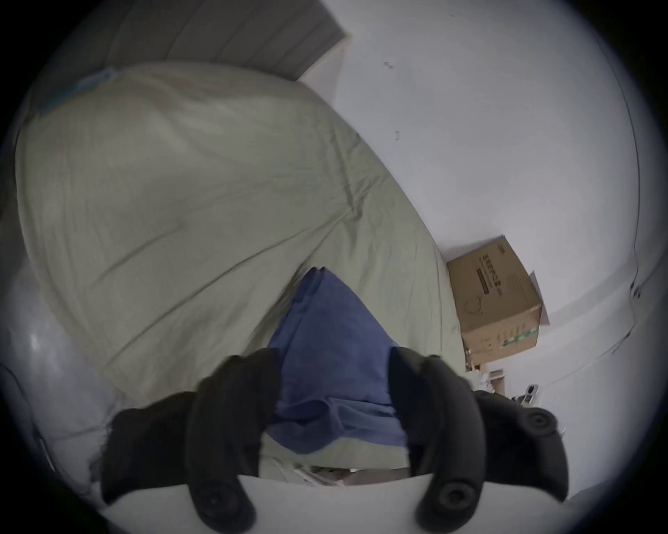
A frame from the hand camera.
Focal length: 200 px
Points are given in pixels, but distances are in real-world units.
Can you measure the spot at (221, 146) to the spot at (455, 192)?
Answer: 1199 mm
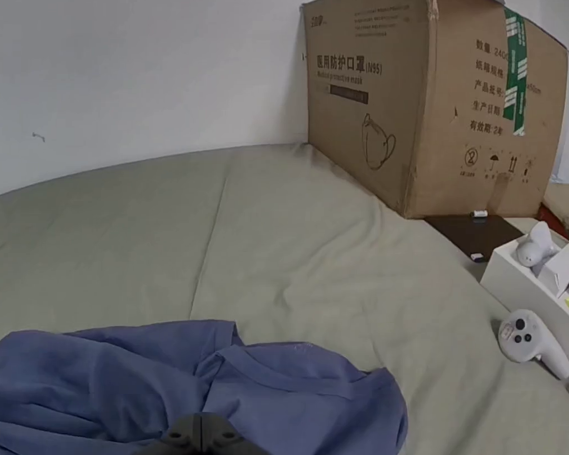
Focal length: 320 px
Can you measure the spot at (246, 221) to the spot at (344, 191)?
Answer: 266 mm
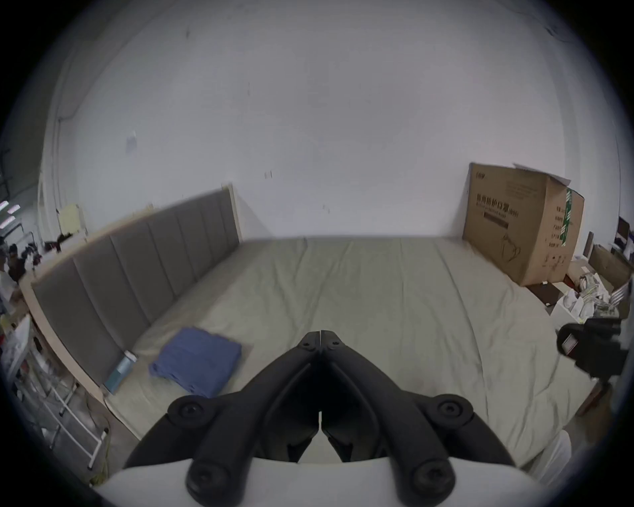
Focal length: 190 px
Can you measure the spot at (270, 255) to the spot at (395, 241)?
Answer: 685 mm
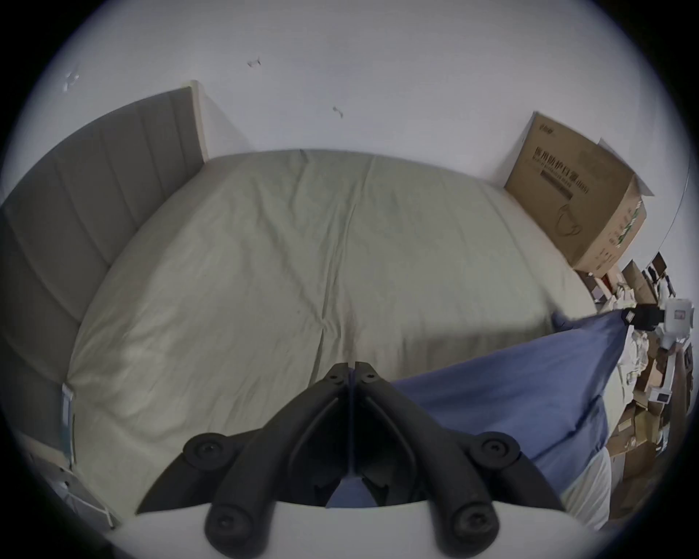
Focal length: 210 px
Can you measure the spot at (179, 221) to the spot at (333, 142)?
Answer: 646 mm
